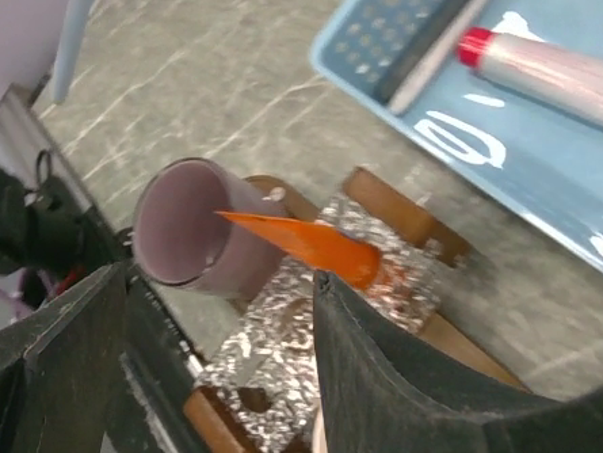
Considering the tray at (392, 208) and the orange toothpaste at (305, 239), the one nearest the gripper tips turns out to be the orange toothpaste.
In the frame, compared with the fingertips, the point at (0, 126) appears higher.
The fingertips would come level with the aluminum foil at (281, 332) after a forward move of 9.2 cm.
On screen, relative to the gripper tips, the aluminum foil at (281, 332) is lower.
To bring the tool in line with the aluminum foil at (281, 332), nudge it right.
